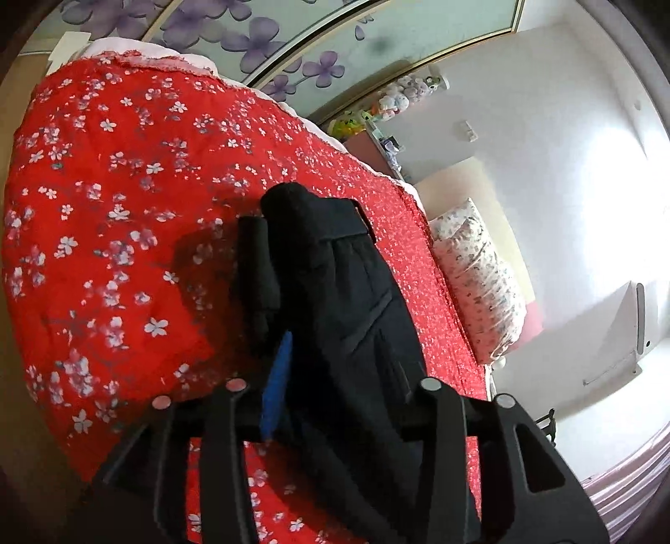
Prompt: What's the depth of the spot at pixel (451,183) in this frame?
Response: 1.61 meters

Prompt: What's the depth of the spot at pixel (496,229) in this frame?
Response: 1.56 meters

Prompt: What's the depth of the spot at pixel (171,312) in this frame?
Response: 0.10 meters

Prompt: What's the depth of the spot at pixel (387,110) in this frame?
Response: 1.61 meters

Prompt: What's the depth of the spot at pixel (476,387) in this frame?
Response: 0.90 meters

